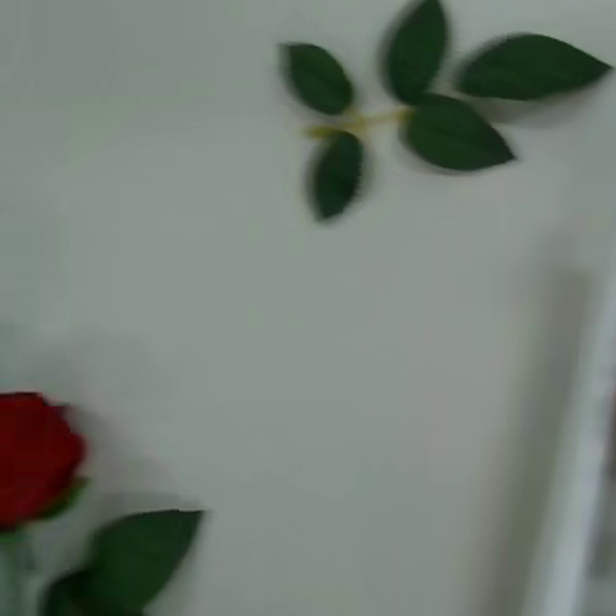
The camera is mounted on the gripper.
Q1. Looking at the picture, what's the actual width of the large green leaf near (417, 48)? No need to be exact.
A1. 3 centimeters wide.

Q2. Looking at the picture, what's the actual width of the big green leaf near (511, 69)? No need to be exact.
A2. 3 centimeters wide.

Q3. What is the maximum extent of the large green leaf near (417, 48)? No need to be exact.
A3. It's about 5 centimeters long.

Q4. For this image, determine the depth of the big green leaf near (511, 69). No need to be exact.
A4. It's 33 centimeters away.

Q5. I'm curious how long the big green leaf near (511, 69) is. No need to be exact.
A5. Probably 7 centimeters.

Q6. Could you estimate how far the red flower near (11, 458) is from the camera? No need to be exact.
A6. 30 centimeters from the camera.

